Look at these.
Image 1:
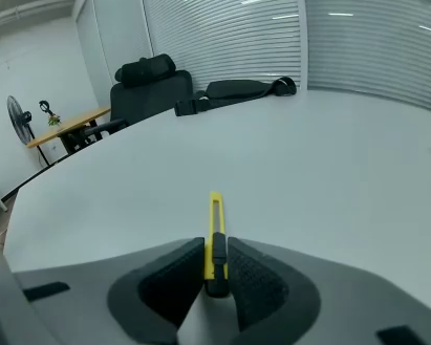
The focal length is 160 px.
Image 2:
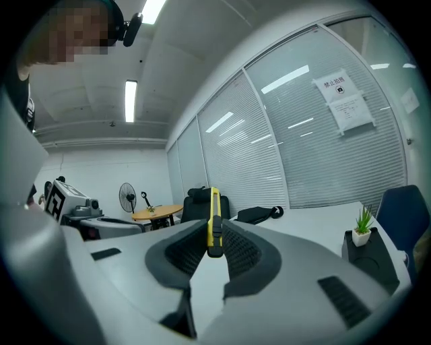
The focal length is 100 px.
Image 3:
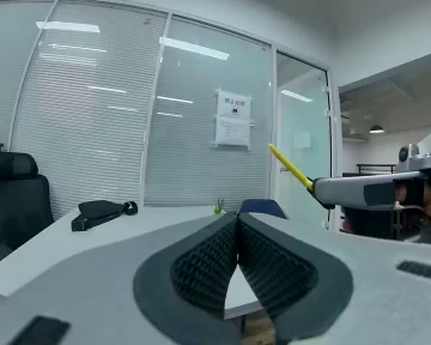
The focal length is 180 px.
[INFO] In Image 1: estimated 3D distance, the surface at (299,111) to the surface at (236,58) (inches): 22.6
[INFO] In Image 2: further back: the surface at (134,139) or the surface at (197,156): surface at (134,139)
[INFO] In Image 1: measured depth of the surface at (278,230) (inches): 4.9
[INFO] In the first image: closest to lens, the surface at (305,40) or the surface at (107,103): surface at (305,40)
